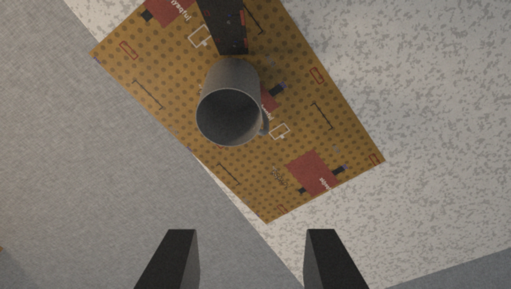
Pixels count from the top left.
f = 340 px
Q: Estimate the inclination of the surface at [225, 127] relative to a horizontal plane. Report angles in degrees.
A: 90
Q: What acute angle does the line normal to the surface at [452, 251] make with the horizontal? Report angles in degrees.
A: 90
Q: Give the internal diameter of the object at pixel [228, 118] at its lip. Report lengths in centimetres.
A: 9.2
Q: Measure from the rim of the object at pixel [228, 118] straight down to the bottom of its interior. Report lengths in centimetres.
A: 11.9
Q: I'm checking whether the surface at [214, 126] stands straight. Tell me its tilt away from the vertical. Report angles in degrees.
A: 0
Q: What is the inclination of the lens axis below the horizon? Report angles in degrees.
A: 57
